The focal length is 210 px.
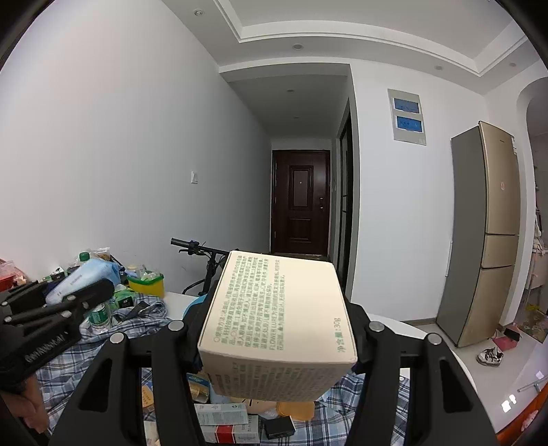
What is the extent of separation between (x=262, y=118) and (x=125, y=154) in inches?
110.16

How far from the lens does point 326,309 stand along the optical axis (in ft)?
0.264

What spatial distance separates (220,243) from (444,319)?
2343 mm

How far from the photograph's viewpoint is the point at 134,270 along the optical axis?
715 mm

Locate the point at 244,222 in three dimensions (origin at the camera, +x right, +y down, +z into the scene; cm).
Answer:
(-39.4, -1.0, 284.5)

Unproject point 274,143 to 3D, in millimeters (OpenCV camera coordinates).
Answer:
(16, -1718, 4357)

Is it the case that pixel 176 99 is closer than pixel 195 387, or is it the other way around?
pixel 195 387

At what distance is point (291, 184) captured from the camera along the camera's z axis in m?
4.366

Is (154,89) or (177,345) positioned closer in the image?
(177,345)

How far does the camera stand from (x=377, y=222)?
154.6 cm

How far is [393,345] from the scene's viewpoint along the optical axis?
0.060 meters

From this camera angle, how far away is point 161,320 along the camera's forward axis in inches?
17.72

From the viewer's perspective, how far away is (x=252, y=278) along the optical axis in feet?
0.305

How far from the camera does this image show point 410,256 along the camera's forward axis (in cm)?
150.3

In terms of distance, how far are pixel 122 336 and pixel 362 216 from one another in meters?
1.693

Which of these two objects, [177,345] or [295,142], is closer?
[177,345]

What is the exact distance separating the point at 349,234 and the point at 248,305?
2.658 meters
